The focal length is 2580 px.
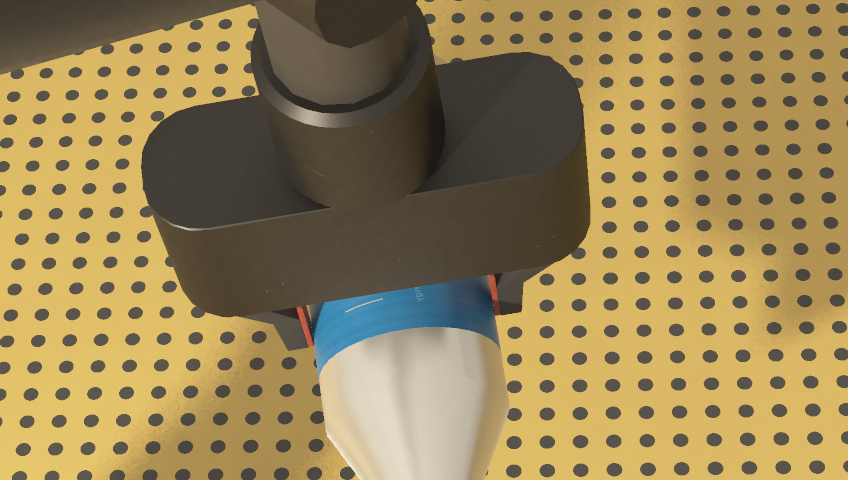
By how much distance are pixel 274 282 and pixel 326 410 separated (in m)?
0.080

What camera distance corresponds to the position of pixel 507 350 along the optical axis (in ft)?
3.479

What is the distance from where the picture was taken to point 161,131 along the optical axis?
0.808m

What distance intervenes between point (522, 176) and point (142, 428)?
31.4 cm

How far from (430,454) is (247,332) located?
221mm

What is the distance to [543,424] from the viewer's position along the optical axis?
1038mm

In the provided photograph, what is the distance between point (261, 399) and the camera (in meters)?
1.055

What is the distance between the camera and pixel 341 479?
102.9cm

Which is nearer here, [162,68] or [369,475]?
[369,475]

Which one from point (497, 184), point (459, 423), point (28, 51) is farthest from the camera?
point (459, 423)

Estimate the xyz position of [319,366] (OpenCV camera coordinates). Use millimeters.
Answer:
(-36, 44, 901)

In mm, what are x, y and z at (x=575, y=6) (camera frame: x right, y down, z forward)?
(69, -106, 1169)

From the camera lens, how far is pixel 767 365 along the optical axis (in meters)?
1.047

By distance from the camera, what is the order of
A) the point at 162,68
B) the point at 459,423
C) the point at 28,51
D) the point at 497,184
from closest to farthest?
the point at 28,51
the point at 497,184
the point at 459,423
the point at 162,68

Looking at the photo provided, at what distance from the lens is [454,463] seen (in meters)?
0.872

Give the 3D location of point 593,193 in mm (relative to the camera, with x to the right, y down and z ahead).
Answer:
(73, -20, 1105)

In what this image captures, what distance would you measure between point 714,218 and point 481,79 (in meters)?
0.309

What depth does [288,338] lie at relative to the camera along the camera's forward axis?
90.4 cm

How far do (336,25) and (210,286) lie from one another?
0.174m

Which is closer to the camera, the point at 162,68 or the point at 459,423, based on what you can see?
the point at 459,423

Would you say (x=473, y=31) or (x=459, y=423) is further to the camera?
(x=473, y=31)

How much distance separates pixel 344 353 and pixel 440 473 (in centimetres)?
5.4

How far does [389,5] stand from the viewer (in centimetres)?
68.8
